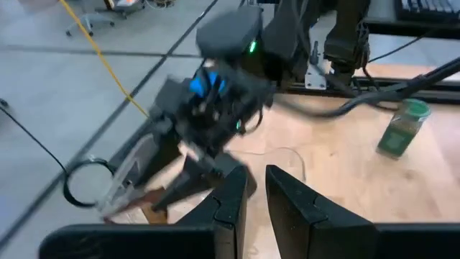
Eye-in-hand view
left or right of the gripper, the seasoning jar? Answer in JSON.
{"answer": "right"}

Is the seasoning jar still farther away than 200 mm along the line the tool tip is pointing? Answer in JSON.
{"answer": true}

